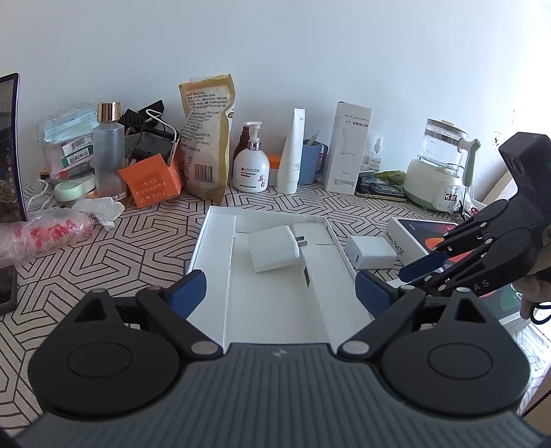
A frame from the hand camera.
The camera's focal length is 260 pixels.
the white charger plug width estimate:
7.0 cm
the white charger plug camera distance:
29.5 cm
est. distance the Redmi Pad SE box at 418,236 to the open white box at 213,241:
30.2 cm
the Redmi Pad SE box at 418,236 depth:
35.9 cm
